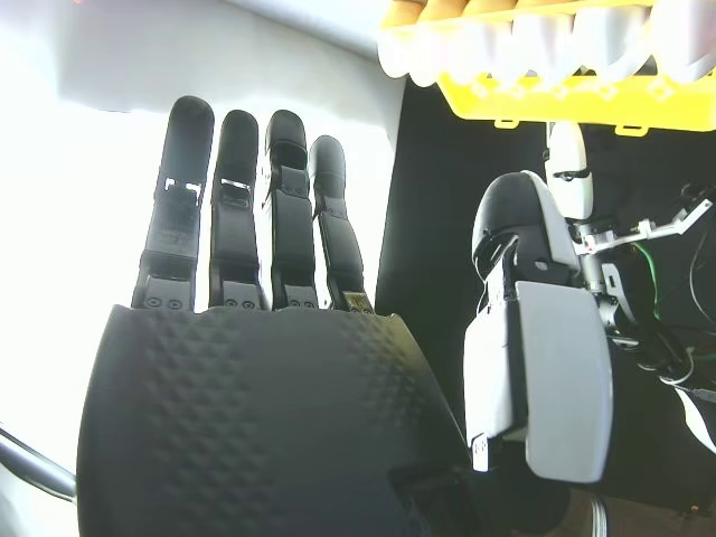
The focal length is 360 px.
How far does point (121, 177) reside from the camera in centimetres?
34.3

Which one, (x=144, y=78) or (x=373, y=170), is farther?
(x=373, y=170)

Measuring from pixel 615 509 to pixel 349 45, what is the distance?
4.089ft

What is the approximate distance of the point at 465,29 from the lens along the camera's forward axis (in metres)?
0.283

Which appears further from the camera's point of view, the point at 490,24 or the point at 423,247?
the point at 423,247

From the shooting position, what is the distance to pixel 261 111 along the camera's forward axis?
425 millimetres

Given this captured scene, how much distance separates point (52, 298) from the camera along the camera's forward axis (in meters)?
0.324

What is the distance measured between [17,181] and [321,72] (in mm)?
363

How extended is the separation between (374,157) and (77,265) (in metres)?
0.418

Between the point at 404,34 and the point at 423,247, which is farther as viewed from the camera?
the point at 423,247

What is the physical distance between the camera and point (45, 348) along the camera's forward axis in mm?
327

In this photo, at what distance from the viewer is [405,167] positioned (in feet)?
2.014

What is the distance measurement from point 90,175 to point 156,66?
0.126m

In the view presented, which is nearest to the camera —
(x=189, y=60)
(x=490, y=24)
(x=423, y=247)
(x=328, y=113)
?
(x=490, y=24)

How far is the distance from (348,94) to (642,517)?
4.072 feet

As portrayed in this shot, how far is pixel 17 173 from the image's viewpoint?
0.293 metres

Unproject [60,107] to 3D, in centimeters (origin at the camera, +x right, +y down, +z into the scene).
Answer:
(-26.8, -15.3, 30.2)

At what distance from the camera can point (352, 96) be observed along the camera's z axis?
51.8 cm

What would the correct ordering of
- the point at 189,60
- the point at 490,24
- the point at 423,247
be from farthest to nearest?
the point at 423,247 > the point at 189,60 > the point at 490,24

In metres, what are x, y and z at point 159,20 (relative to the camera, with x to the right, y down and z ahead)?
(-0.200, -0.256, 0.336)

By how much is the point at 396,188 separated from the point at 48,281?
48.7 centimetres

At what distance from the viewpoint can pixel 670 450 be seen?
86.5 centimetres

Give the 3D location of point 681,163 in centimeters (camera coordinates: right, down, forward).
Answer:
(54.0, -19.4, 57.1)
